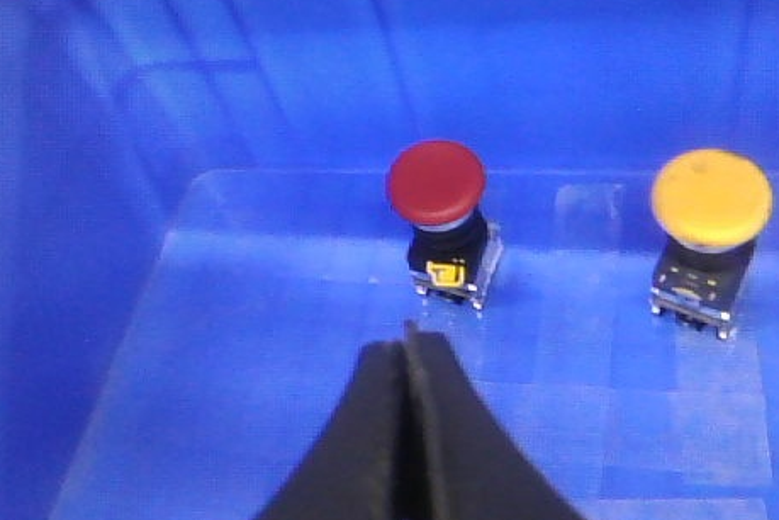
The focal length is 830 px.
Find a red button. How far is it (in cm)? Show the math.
Position in the image: (435, 179)
Opposite edges: (387, 182), (484, 182)
Apparent size = 484 - 387 = 97 px
Actual size ~ 3.6 cm
Depth = focal length * actual size / apparent size = 830 * 3.6 / 97 = 30.8 cm
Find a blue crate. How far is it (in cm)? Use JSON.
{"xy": [129, 243], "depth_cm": 37.9}
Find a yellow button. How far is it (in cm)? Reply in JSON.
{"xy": [710, 196], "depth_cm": 27.2}
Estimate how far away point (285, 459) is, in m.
0.325
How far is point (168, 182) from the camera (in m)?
0.408
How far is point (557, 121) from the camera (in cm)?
35.0
